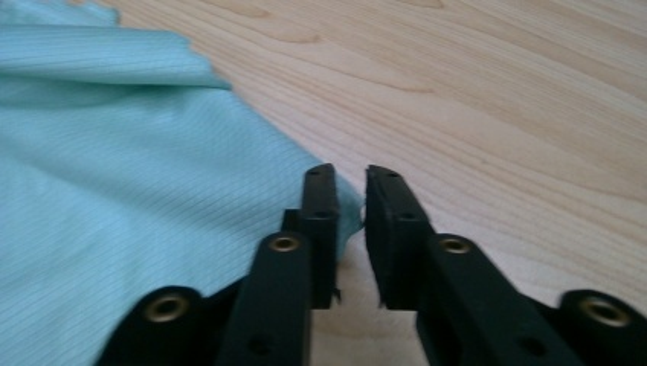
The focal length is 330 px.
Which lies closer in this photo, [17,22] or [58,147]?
[58,147]

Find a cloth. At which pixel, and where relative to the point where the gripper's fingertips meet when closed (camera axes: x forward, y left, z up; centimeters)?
(115, 174), offset (0.1, 8.0, 0.9)

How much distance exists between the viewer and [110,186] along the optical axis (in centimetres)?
11.6

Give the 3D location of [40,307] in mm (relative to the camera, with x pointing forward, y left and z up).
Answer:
(116, 99, -44)

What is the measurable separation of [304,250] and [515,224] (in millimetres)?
106

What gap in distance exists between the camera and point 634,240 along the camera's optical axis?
13.5 cm

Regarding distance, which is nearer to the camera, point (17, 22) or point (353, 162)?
point (353, 162)

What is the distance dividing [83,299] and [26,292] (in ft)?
0.07

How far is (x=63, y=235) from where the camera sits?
0.413 ft

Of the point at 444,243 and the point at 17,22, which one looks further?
the point at 17,22

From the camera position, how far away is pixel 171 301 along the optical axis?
0.06 m

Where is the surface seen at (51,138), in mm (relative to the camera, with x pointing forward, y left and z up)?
(125, 103, 17)

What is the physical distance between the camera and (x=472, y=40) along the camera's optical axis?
0.18 metres

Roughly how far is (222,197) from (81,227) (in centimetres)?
7.0

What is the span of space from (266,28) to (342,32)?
0.135 feet

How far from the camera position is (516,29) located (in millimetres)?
184

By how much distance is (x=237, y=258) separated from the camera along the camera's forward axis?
0.10 meters

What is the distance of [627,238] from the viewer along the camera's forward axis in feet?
0.44
